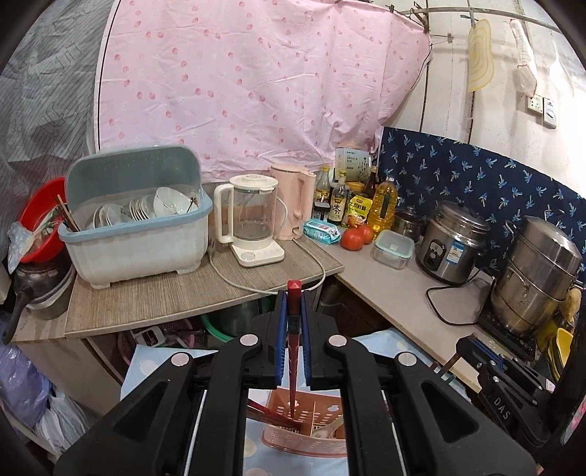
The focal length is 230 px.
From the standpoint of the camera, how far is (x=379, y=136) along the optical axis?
3.523 ft

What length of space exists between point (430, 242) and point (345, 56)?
34.00 inches

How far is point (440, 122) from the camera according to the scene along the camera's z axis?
33.76 inches

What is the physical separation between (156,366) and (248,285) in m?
0.301

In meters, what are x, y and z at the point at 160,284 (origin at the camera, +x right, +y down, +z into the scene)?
(-0.332, 0.116, 0.486)

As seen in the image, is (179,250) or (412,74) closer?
(179,250)

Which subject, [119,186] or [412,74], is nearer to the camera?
[119,186]

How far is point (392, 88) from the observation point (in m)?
0.868

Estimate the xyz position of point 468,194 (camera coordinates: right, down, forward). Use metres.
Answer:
(0.764, -0.189, 0.754)

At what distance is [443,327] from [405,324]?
132 mm

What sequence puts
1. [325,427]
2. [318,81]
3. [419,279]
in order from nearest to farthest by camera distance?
[325,427] → [419,279] → [318,81]

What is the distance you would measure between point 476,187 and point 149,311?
1.201 m

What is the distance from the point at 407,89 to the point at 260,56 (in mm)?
809

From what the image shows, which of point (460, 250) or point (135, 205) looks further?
point (460, 250)

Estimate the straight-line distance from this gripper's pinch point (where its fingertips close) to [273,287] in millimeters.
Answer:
438

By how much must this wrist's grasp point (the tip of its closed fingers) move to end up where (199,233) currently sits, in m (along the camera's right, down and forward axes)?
(-0.224, -0.045, 0.373)

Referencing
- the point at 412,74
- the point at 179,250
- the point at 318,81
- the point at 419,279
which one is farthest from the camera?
the point at 412,74

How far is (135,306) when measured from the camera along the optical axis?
40.5cm

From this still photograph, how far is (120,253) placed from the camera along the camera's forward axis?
39.2cm

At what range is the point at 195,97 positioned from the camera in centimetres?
54.6

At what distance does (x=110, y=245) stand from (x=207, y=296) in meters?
0.259

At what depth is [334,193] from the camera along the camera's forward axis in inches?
38.80

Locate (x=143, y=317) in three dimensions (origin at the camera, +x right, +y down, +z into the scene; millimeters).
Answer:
(-324, 172, 386)

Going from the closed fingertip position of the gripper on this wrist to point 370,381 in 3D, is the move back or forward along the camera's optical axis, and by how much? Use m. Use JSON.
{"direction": "back", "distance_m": 0.077}

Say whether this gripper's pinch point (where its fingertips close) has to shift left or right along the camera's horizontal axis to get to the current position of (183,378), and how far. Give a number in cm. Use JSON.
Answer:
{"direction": "left", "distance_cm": 3.3}

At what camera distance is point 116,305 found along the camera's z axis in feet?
1.266

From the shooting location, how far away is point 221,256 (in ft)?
2.083
